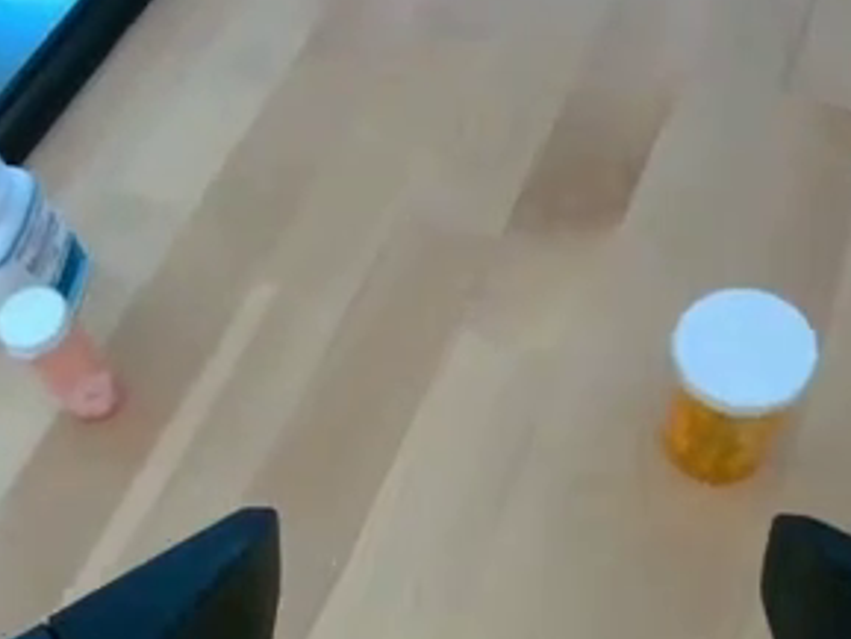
Query: Assess: is the white cap at 740,340 narrow enough for a finger spread of 8 cm? (Y/N)
Result: Y
Query: Toward the small white bottle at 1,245: must the white cap at 740,340 shift left or right in the frame?
Result: left
